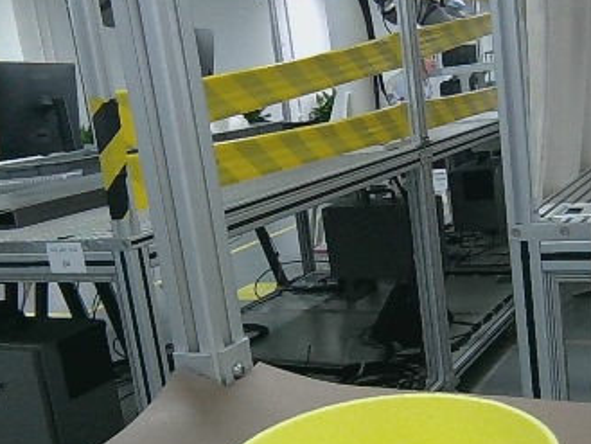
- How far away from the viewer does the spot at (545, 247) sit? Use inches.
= 39.1
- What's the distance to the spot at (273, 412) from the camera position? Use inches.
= 17.8
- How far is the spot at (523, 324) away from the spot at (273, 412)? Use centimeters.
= 65.0
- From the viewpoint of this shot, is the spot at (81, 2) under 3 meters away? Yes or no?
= yes
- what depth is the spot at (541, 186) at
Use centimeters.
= 115.1
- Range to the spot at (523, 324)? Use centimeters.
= 102.8
